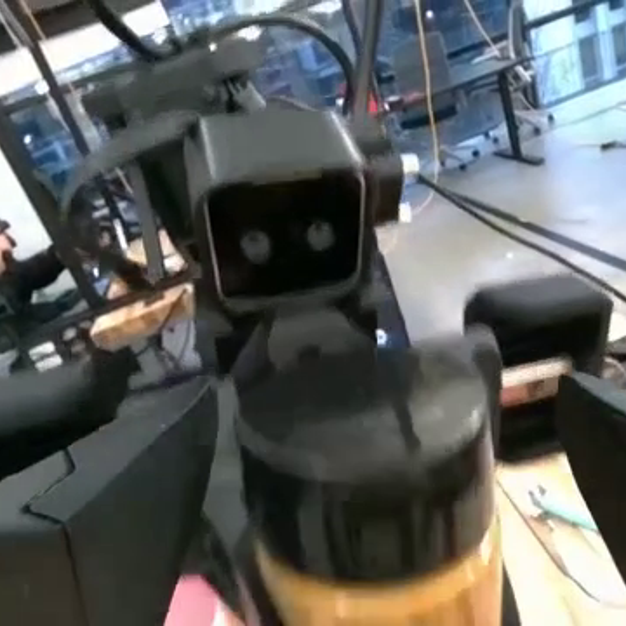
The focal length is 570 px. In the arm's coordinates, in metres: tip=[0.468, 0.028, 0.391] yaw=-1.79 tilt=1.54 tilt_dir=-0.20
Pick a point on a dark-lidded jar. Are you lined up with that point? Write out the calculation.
Dark-lidded jar: at (362, 426)
Going straight down, the gripper lands at: (401, 405)
Error right in the picture ≈ -0.005 m
Error up in the picture ≈ -0.019 m
Picture right, in the arm's axes = (cos(yaw), sin(yaw)) = (cos(-1.79), sin(-1.79)) = (-0.217, -0.976)
Picture up, in the arm's axes = (-sin(yaw), cos(yaw)) = (0.976, -0.217)
Move = error right × picture right + error up × picture up = -0.005 × (-0.217, -0.976) + (-0.019) × (0.976, -0.217) = (-0.017, 0.009) m
Target = tip + move = (0.468, 0.028) + (-0.017, 0.009) = (0.451, 0.037) m
Length of the move = √((-0.017)² + 0.009²) = 0.019 m
Lined up (within 0.02 m)? 0.019 < 0.02, so yes
